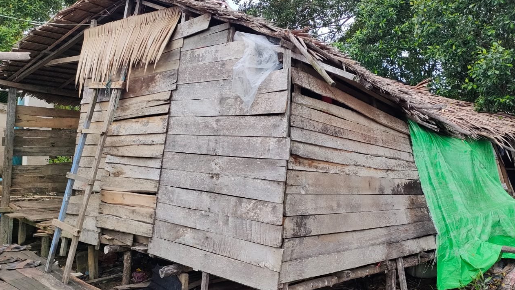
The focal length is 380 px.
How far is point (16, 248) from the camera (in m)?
6.69
